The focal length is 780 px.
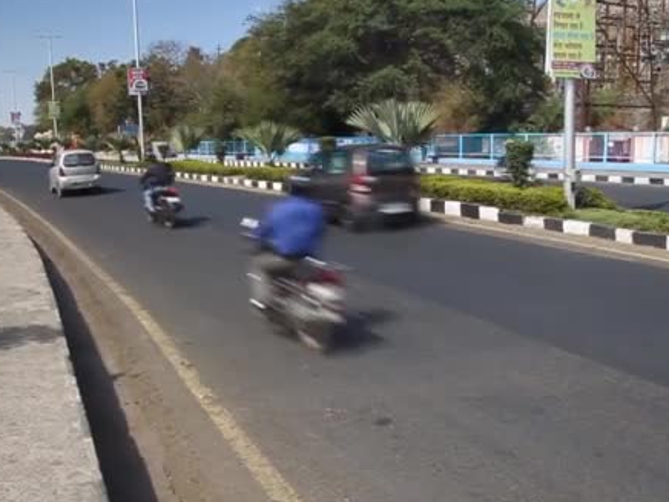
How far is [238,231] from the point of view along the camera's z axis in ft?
46.0

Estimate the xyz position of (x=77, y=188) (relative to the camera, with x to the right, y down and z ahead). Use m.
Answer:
(-8.07, -1.98, 24.24)

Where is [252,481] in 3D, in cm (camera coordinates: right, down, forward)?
(-44, 122, 410)

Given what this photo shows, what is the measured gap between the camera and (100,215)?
18.2 m

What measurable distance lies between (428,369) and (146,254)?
23.3ft

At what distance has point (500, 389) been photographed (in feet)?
17.4

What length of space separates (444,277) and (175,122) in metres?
67.3

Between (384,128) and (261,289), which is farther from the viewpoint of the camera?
(384,128)

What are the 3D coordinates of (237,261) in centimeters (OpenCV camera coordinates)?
(-135, 15, 1076)

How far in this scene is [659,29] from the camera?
56238mm

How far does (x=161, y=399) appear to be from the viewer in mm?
5482

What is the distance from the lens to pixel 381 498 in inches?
151

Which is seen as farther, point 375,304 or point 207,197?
point 207,197

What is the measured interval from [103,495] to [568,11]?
1285cm

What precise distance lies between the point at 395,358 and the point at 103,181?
88.5ft

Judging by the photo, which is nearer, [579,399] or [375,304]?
[579,399]

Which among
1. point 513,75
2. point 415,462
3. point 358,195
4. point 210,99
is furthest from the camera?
point 210,99

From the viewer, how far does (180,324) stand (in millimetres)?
7405

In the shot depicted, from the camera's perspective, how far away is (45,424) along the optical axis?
4591 mm

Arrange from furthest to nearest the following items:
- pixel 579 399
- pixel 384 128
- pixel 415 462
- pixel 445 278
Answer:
pixel 384 128
pixel 445 278
pixel 579 399
pixel 415 462

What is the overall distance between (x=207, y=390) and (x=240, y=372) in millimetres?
421

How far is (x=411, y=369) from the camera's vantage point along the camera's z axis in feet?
19.1

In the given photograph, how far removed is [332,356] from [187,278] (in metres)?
3.92
